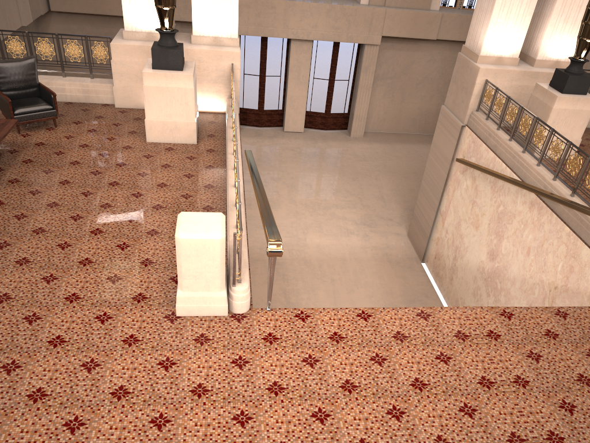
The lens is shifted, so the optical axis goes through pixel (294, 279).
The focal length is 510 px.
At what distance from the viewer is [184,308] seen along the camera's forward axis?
434cm

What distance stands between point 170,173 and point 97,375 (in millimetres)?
3411

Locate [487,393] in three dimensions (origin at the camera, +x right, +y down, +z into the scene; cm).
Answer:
(152, 89, 400)

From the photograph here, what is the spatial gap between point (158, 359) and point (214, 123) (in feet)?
16.6

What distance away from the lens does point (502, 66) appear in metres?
8.60

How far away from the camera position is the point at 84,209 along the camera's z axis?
5.63 meters

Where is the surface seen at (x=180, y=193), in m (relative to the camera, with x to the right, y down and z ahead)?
(-1.38, -1.04, 6.10)

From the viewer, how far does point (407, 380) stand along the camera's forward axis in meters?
4.04

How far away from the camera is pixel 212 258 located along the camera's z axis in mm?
4088

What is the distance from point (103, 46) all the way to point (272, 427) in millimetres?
14019

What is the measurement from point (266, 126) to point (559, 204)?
1106 centimetres

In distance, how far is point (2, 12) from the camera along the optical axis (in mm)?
10631

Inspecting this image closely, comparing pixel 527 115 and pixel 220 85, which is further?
pixel 220 85

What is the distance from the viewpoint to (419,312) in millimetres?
4725

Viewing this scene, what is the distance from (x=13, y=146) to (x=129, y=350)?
14.1 feet

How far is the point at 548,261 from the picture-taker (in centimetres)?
668

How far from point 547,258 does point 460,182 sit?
2890mm

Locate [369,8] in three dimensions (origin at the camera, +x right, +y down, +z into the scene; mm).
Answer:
(2007, -7350, 13758)

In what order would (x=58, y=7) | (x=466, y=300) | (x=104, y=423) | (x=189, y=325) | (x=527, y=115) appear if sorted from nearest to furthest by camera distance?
(x=104, y=423) → (x=189, y=325) → (x=527, y=115) → (x=466, y=300) → (x=58, y=7)

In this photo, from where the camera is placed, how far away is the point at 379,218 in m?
12.1

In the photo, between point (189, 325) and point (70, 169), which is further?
point (70, 169)

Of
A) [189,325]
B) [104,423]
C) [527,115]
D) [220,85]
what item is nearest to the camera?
[104,423]

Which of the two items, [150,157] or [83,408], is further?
[150,157]
